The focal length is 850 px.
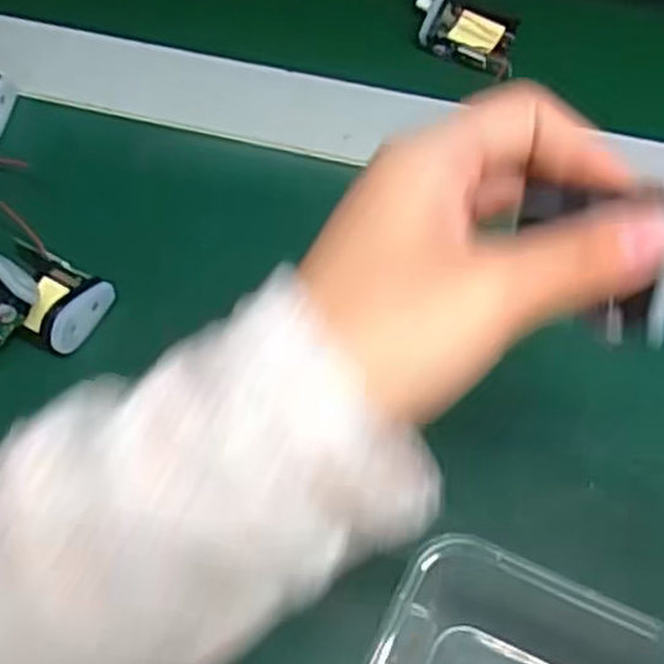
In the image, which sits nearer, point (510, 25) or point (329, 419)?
point (329, 419)

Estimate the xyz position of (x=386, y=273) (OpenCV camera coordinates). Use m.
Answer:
(0.012, -0.013, 0.185)

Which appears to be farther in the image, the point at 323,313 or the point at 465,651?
the point at 465,651

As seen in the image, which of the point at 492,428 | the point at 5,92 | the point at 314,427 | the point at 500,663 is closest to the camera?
the point at 314,427

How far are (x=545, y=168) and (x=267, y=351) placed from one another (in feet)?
0.293

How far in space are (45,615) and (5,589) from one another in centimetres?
1.0

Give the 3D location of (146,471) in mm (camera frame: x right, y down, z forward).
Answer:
(-39, 29, 179)

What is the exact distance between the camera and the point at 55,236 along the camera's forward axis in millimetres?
432

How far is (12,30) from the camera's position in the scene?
1.421ft

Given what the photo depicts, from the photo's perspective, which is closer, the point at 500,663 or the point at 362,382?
the point at 362,382

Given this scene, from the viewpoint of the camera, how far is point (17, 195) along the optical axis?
419 mm

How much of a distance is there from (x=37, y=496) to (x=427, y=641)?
0.541 feet

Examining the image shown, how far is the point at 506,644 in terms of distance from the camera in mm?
295

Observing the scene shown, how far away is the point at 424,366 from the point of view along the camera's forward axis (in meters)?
0.182

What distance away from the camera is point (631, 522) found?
1.045 feet

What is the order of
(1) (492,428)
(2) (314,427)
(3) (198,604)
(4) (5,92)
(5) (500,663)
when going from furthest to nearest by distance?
(4) (5,92)
(1) (492,428)
(5) (500,663)
(3) (198,604)
(2) (314,427)

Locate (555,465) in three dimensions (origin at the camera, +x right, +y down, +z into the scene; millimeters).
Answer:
(88, 53, 329)

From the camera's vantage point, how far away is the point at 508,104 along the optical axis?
0.698 feet

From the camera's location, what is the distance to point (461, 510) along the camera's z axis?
1.077 feet

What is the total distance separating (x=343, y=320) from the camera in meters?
0.181

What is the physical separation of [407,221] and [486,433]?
0.164m

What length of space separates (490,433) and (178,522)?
0.182 meters
